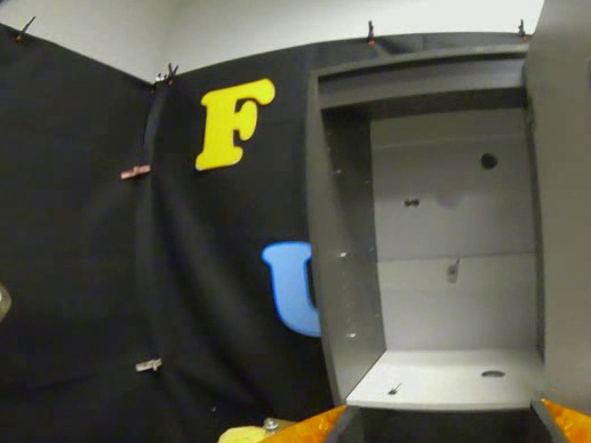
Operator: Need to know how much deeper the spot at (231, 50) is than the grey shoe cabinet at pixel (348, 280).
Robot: I'd say 0.597 m.
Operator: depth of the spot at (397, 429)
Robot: 0.653 m, roughly.
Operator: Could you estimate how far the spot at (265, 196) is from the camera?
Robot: 1.058 m, roughly.
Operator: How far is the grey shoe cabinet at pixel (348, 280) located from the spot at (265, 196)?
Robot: Straight line: 0.498 m.
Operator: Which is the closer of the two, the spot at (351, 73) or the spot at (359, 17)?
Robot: The spot at (351, 73) is nearer.
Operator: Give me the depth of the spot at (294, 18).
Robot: That's 1.159 m.
